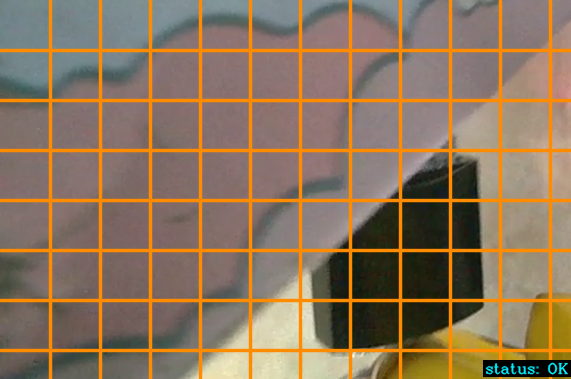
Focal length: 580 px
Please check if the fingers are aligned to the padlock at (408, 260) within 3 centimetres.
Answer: Yes.
